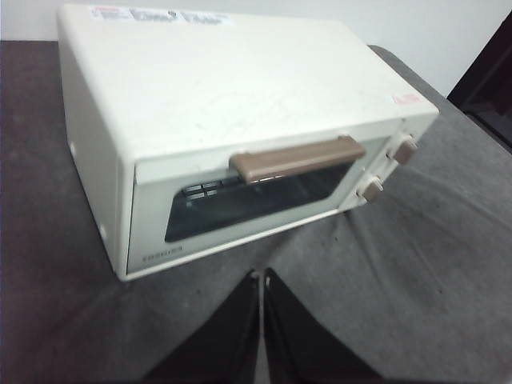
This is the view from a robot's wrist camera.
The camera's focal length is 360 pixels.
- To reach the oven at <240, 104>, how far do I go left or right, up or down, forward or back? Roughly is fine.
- 2 cm left, then 3 cm up, then 21 cm forward
